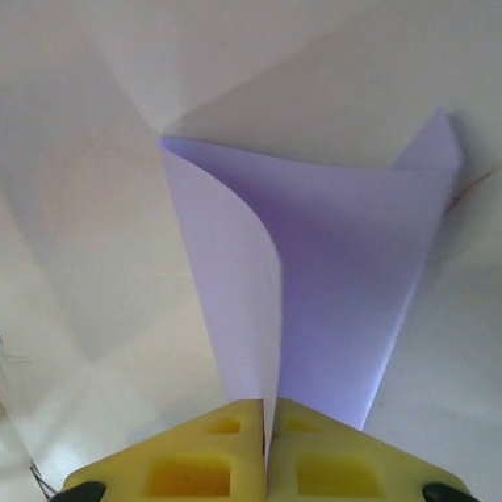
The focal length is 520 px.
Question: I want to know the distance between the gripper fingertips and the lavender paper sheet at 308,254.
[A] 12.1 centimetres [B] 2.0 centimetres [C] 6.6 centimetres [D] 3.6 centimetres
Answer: [D] 3.6 centimetres

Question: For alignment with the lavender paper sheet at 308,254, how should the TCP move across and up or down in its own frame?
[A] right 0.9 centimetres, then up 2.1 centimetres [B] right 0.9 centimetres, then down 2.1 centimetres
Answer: [A] right 0.9 centimetres, then up 2.1 centimetres

